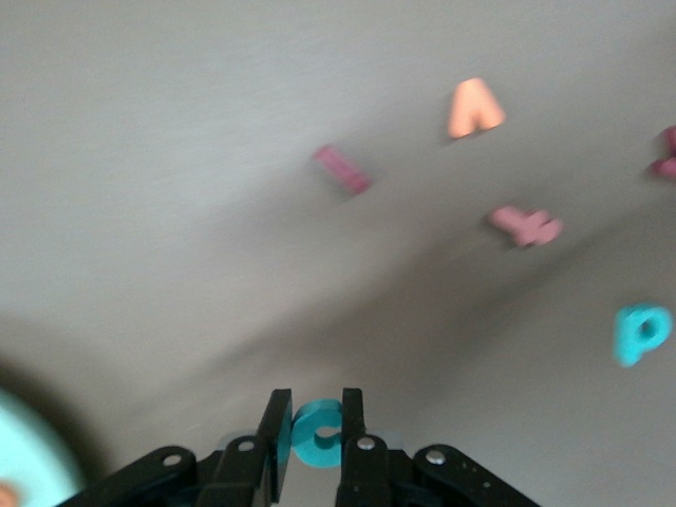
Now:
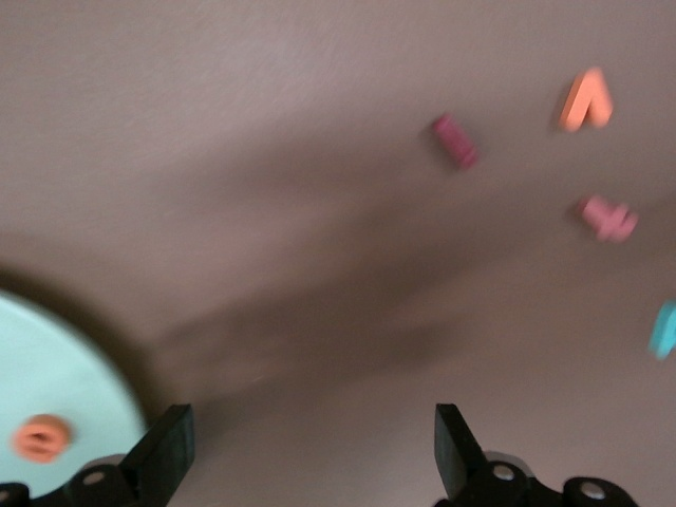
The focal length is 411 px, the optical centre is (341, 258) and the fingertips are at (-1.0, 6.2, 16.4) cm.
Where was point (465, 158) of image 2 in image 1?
[353, 184]
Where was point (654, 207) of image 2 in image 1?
[577, 206]
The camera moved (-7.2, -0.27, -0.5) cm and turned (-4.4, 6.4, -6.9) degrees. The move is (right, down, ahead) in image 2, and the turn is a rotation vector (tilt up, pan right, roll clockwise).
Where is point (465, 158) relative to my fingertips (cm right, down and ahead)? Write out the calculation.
In image 1: (353, 184)
Lens distortion: small
With the camera's turn undone = (353, 184) rotated by (4.4, -6.4, 6.9) degrees = (318, 150)
Shift in x = 318 − 465 = -147 px
Pixels from centre = 318 − 341 = -23 px
Depth = (focal length × move right − pixels from centre × move ahead) ÷ shift = (411 × (-7.2) − (-23) × (-0.5)) ÷ (-147) = (-2959.2 − 11.5) ÷ (-147) = -2970.7 ÷ (-147) = 20.2 cm
Right of the camera = (x − centre x) × depth ÷ focal length = (465 − 341) × 20.2 ÷ 411 = 6.1 cm
Down from the camera = (y − centre y) × depth ÷ focal length = (158 − 258) × 20.2 ÷ 411 = -4.9 cm
From the fingertips = (right, down, depth) − fingertips = (6.1, -4.9, 20.2) − (-1.0, 6.2, 16.4) = (7.1, -11.1, 3.8) cm
Between the fingers? no
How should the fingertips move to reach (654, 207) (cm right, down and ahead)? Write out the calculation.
In image 1: (577, 206)
Lens distortion: small
With the camera's turn undone = (577, 206) rotated by (4.4, -6.4, 6.9) degrees = (527, 202)
Shift in x = 527 − 654 = -127 px
Pixels from centre = 527 − 341 = 186 px
Depth = (focal length × move right − pixels from centre × move ahead) ÷ shift = (411 × (-7.2) − 186 × (-0.5)) ÷ (-127) = (-2959.2 − (-93)) ÷ (-127) = -2866.2 ÷ (-127) = 22.6 cm
Right of the camera ≈ 17.4 cm
Down from the camera ≈ -2.8 cm
From the fingertips = (right, down, depth) − fingertips = (17.4, -2.8, 22.6) − (-1.0, 6.2, 16.4) = (18.4, -9.0, 6.2) cm
Between the fingers? no
